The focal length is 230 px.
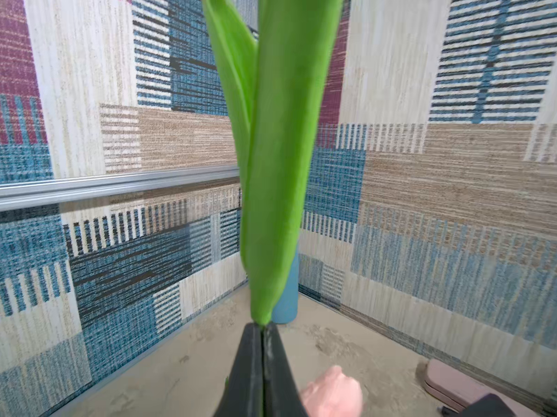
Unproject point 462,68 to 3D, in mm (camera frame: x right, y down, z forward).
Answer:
(364, -261, 490)

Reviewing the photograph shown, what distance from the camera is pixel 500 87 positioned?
0.468m

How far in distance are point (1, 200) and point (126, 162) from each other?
186 millimetres

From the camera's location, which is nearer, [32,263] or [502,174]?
[32,263]

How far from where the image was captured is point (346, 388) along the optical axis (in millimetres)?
171

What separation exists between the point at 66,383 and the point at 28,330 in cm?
13.6

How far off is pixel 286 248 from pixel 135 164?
0.483 meters

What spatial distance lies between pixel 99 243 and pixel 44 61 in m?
0.292

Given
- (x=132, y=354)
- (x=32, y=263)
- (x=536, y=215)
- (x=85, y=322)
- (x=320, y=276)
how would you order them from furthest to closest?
(x=320, y=276), (x=132, y=354), (x=536, y=215), (x=85, y=322), (x=32, y=263)

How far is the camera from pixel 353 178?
66.4 cm

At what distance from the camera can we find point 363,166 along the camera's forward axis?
25.27 inches

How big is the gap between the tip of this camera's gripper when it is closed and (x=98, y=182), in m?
0.398

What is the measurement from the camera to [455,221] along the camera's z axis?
0.555 meters

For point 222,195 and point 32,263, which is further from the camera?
point 222,195

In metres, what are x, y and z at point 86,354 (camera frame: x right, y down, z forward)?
(-0.386, 0.276, 0.447)

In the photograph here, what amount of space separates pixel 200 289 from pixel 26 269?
0.388m

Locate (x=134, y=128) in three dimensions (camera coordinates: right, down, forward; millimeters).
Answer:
(-281, -147, 431)

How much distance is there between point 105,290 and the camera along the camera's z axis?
1.495 ft

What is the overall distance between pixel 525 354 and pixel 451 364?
14.3 centimetres

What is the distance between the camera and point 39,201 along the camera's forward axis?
30.4 cm

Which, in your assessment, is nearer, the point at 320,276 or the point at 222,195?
the point at 222,195

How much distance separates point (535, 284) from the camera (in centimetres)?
50.8

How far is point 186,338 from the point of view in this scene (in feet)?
1.859

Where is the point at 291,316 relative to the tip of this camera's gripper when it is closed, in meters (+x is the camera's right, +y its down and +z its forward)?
(0.040, 0.224, 0.551)

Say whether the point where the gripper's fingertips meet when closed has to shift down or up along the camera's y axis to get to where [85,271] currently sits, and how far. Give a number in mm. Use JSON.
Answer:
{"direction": "down", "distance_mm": 64}

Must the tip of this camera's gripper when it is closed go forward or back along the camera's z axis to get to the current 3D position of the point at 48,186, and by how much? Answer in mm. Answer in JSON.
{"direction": "forward", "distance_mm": 214}

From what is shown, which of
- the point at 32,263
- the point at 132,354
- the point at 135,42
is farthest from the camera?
the point at 132,354
